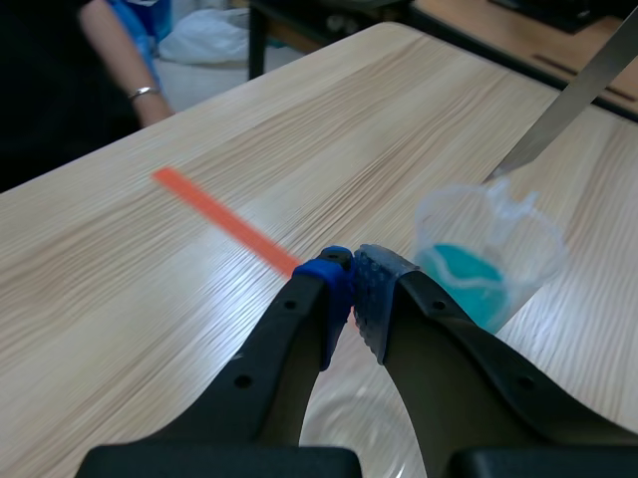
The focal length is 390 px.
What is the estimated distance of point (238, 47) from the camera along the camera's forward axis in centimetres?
201.4

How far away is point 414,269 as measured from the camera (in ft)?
0.300

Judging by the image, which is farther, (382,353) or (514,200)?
(514,200)

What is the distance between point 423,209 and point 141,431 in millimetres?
231

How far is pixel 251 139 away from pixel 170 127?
8.8 centimetres

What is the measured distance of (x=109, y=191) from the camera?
0.350 metres

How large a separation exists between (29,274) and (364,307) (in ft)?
0.965

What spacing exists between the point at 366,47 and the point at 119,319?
1.786 ft

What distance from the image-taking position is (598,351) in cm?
30.9

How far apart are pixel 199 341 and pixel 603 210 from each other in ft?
1.433

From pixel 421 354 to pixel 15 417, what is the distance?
26.3 centimetres

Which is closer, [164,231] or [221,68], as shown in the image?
[164,231]

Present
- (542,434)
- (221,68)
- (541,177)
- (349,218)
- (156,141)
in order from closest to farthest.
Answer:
1. (542,434)
2. (349,218)
3. (156,141)
4. (541,177)
5. (221,68)

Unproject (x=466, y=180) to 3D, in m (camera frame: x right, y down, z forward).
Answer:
(0.158, -0.073, 0.428)

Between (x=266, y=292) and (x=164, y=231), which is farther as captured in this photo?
(x=164, y=231)

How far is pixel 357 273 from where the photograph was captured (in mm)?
107

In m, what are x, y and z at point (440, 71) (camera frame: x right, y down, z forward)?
(0.180, -0.269, 0.594)

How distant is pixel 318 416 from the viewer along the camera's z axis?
0.821ft

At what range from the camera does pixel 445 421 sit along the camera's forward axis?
0.071m

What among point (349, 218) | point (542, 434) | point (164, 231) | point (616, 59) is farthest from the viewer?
point (349, 218)

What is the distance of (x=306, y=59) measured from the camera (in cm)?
56.1

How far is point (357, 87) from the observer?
0.528 m

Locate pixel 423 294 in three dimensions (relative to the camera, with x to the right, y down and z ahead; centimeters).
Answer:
(2.1, 1.0, 8.2)
